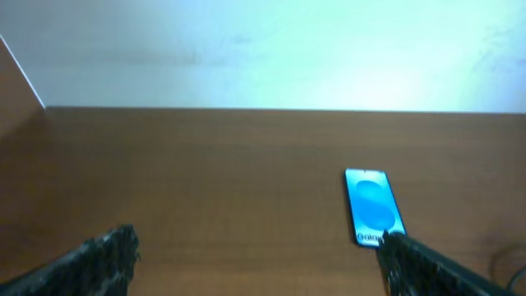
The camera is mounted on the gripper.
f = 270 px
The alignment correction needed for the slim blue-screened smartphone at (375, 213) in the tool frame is 17.4 cm right and 20.1 cm down.
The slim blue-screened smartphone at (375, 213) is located 37.0 cm from the end effector's fingertips.
